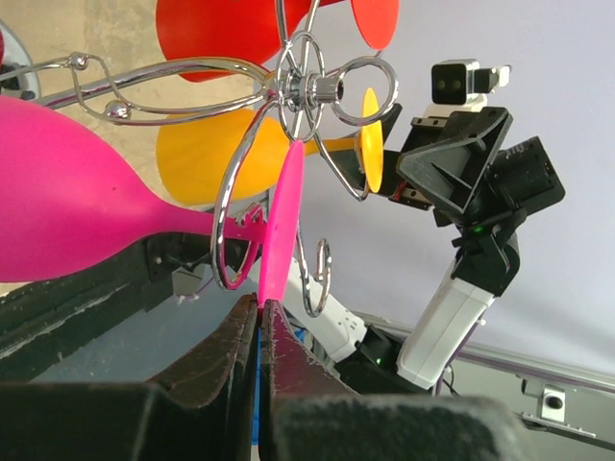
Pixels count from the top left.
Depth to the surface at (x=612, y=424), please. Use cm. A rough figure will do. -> 76
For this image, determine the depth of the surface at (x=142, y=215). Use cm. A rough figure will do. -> 14
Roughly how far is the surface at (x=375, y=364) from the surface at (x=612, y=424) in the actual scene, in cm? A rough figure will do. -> 51
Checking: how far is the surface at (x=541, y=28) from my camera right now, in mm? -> 661
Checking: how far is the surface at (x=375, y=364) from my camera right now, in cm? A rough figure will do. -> 59
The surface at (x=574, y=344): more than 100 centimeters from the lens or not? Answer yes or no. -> No.
